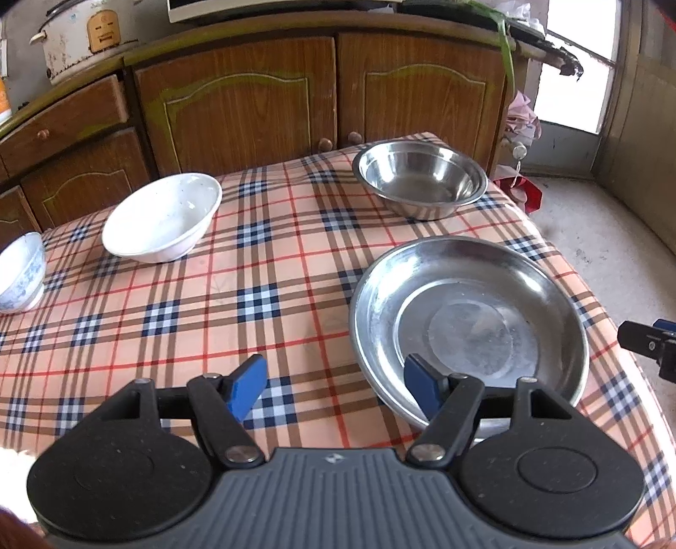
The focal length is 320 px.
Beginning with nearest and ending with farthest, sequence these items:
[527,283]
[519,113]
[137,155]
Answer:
[527,283]
[137,155]
[519,113]

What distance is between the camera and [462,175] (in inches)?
15.12

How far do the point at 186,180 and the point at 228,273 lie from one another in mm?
158

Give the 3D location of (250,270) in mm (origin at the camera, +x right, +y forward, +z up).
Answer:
(-90, 320, 19)

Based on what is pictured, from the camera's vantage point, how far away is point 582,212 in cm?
123.0

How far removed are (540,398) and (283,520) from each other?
0.254 ft

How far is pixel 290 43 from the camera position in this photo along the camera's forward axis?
1.396ft

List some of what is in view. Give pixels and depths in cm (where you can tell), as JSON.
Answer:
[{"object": "wide steel plate", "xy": [469, 320], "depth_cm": 27.2}, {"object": "steel bowl", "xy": [418, 178], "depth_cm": 41.4}, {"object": "white bowl", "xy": [162, 215], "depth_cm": 36.3}, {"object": "checked tablecloth", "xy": [190, 320], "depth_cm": 27.7}, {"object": "small blue-patterned bowl", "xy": [21, 270]}]

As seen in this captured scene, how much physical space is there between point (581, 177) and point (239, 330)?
2231 millimetres

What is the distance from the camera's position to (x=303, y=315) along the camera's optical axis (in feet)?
0.927

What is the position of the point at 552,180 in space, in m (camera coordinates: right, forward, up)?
(1.243, 1.427, 0.618)

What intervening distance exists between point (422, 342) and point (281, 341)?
0.394 ft

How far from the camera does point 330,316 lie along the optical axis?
0.281m

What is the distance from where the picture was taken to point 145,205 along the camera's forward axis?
13.72 inches

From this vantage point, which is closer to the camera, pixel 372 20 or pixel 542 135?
pixel 372 20

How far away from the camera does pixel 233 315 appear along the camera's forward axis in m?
0.283

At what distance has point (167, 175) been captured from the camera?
0.555 metres

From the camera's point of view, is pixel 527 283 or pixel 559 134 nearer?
pixel 527 283
